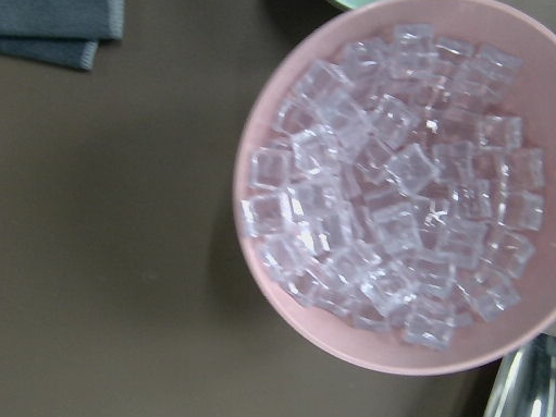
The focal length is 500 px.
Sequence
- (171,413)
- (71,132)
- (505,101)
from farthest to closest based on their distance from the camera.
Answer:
(171,413) → (71,132) → (505,101)

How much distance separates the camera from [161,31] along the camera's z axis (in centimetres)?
34.1

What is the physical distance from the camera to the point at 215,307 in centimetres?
36.1

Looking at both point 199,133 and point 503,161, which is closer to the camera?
point 503,161

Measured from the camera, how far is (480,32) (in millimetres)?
257

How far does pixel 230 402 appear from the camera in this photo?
1.211 feet

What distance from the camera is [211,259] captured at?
35.7cm

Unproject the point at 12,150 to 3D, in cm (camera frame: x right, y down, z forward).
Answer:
(-18.0, -3.9, 34.3)

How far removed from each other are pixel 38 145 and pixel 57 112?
0.084ft

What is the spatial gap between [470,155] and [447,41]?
6.6cm

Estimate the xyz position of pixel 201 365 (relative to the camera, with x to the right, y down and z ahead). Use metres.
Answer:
(-0.056, 0.115, 0.365)

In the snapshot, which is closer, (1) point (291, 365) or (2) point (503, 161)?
(2) point (503, 161)

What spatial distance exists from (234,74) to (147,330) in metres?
0.19

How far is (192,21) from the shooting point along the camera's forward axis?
0.34 m

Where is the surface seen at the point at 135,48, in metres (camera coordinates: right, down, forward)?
(-0.096, -0.107, 0.341)

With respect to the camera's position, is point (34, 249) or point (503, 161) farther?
point (34, 249)

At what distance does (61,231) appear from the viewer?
349 mm

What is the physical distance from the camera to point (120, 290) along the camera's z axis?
0.36m

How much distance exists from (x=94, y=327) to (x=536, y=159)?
0.30 meters

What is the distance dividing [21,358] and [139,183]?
152mm

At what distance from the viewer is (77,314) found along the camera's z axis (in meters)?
0.35

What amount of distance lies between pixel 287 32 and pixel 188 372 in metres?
0.25

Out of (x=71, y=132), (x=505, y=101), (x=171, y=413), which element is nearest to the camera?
(x=505, y=101)
